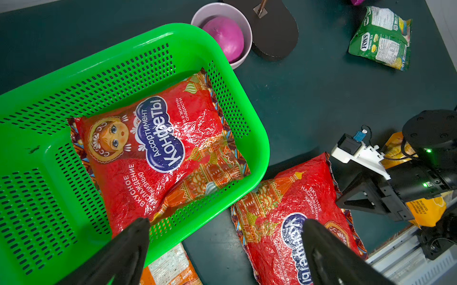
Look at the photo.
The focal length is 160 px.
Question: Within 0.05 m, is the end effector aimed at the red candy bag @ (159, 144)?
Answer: No

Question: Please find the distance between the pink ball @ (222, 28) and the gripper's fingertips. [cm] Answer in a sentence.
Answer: The gap from the gripper tips to the pink ball @ (222, 28) is around 29 cm.

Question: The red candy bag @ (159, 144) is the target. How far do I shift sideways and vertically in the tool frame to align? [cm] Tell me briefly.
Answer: Go 10 cm to the left and 3 cm down.

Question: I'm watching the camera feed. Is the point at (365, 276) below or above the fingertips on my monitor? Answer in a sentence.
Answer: The point at (365, 276) appears below the fingertips in the image.

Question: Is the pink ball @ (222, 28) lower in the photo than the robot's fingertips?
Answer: No.

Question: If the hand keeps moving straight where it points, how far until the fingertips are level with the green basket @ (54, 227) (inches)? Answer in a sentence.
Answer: For the fingertips to be even with the green basket @ (54, 227), the arm must advance 4 in.

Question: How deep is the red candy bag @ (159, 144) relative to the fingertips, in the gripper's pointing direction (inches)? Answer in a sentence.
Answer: The red candy bag @ (159, 144) lies ahead of the gripper tips, along the gripper axis, by 6 in.

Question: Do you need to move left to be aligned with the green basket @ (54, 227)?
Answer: Yes

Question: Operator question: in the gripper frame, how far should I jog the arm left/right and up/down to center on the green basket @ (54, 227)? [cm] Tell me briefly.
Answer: Go 27 cm to the left and 14 cm down.

